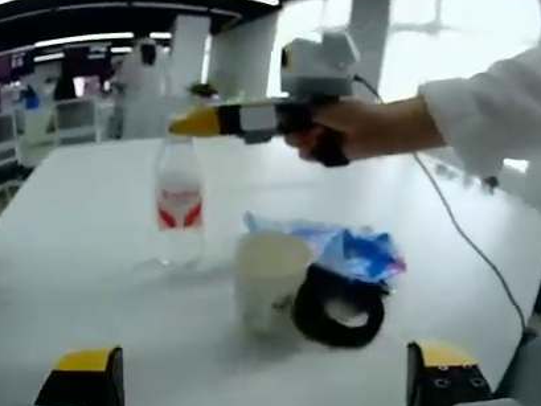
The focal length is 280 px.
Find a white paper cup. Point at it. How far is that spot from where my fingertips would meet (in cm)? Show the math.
Where the fingertips would meet: at (251, 337), depth ≈ 12.4 cm
White paper cup: at (271, 259), depth ≈ 24.4 cm
Ahead = object depth - fingertip depth = 24.4 - 12.4 = 12.0 cm
Right of the fingertips ≈ 1.5 cm
Down from the fingertips ≈ -2.4 cm
Straight-line distance = sqrt(ahead^2 + right^2 + down^2) = sqrt(12.0^2 + 1.5^2 + (-2.4)^2) = 12.3 cm
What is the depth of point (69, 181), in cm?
54.2
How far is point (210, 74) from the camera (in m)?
5.725
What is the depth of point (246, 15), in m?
4.374
